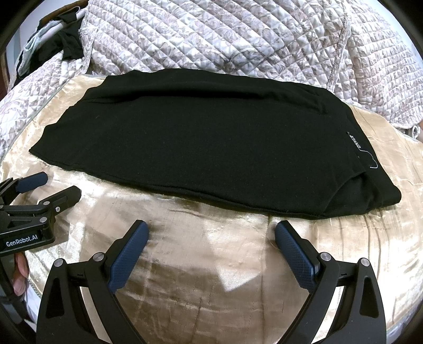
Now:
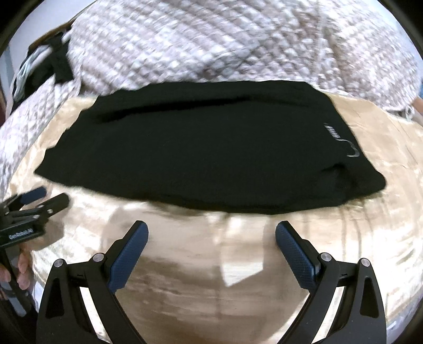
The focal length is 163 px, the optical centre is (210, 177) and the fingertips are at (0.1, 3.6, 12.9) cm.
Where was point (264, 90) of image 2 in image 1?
[284, 90]
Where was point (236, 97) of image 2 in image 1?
[255, 93]
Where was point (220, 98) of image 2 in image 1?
[238, 91]
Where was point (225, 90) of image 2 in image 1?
[244, 85]
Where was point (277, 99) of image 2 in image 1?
[297, 101]
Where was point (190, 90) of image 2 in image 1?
[207, 79]
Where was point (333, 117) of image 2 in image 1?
[352, 127]
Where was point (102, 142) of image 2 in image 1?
[110, 122]
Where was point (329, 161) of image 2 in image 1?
[355, 170]
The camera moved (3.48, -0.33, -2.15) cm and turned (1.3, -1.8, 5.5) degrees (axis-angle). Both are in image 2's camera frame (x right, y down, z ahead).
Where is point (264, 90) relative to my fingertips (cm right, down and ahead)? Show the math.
Same point in image 1: (284, 90)
Lens distortion: too large to triangulate
Estimated depth ~ 25.4 cm
Right of the camera ~ 9.8 cm
Down from the camera ~ -15.8 cm
From the fingertips = (right, down, depth) - fingertips = (9.8, -15.8, 25.4) - (0.1, 3.6, 12.9) = (9.7, -19.4, 12.5) cm
Between the fingers? no
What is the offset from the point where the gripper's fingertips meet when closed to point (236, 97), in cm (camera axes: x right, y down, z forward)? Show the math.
Same point in image 1: (255, 93)
Lens distortion: too large to triangulate
Estimated depth ~ 24.4 cm
Right of the camera ~ 4.2 cm
Down from the camera ~ -13.2 cm
From the fingertips = (right, down, depth) - fingertips = (4.2, -13.2, 24.4) - (0.1, 3.6, 12.9) = (4.1, -16.8, 11.5) cm
Between the fingers? no
